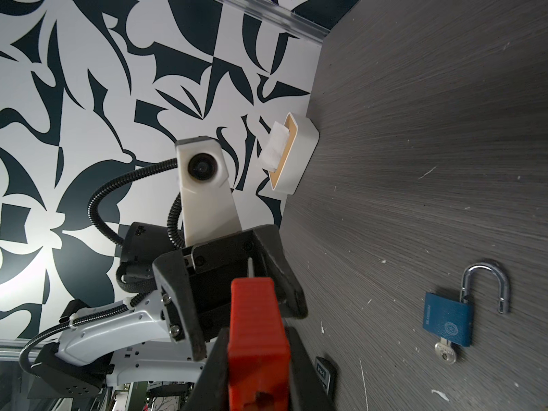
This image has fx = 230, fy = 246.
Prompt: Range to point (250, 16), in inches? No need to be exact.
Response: Looks like 26 inches.

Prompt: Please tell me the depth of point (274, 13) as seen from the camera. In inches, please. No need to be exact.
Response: That's 26 inches.

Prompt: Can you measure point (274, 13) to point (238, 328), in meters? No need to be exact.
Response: About 0.79 meters.

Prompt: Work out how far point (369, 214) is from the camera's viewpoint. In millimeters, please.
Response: Roughly 363 millimeters.

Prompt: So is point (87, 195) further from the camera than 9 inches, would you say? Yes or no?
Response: Yes

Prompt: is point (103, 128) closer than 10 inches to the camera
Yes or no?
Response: No

